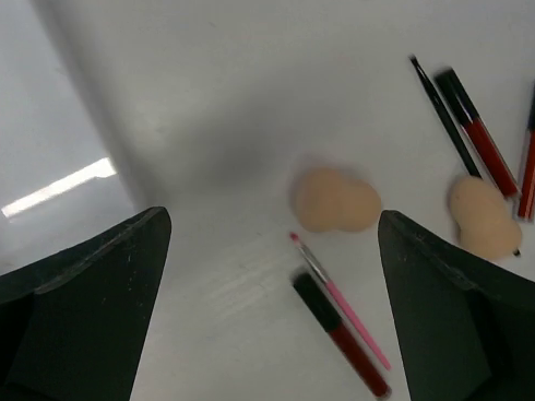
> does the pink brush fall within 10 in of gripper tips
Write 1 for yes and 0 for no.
1
